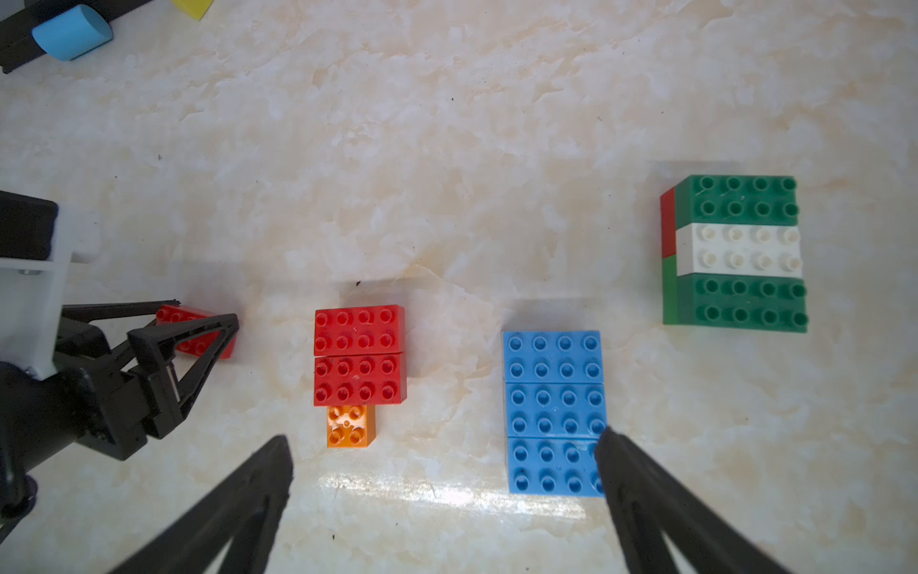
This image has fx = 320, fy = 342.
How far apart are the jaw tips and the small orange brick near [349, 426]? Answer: 6.9in
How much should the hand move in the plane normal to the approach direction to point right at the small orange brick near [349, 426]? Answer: left 3.0in / down 4.6in
